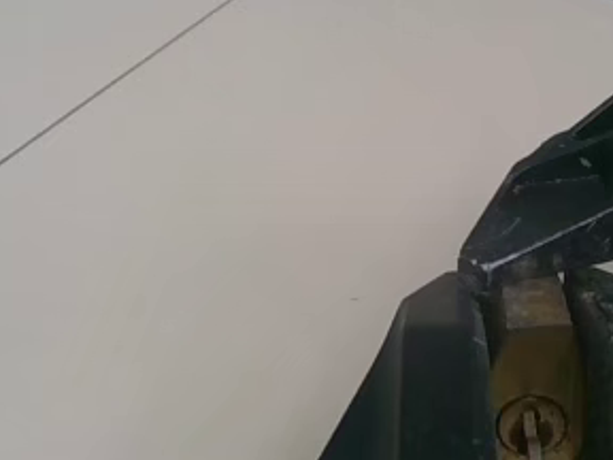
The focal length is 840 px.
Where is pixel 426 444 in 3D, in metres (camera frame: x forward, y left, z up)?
(0.066, -0.010, -0.017)

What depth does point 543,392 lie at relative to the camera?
0.085m

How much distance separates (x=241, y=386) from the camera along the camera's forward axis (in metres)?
0.248

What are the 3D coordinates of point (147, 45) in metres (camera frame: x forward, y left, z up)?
(0.387, 0.068, 0.082)

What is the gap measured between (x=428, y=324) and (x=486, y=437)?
1.8cm

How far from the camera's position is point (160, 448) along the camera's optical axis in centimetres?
23.1

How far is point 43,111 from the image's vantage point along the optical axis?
33.9 centimetres

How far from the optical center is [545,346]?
3.30 inches

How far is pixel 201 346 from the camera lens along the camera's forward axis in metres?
0.258

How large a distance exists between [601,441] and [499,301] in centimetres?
1.9

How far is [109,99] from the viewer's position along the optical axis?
0.351 meters

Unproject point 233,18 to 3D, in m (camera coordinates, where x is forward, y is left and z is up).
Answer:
(0.417, 0.034, 0.103)

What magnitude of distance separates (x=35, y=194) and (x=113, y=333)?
69mm

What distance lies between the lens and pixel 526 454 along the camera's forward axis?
3.40 inches

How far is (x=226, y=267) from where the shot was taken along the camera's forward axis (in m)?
0.284

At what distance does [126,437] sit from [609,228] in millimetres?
174

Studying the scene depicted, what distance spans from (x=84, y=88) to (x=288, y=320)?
14.6cm
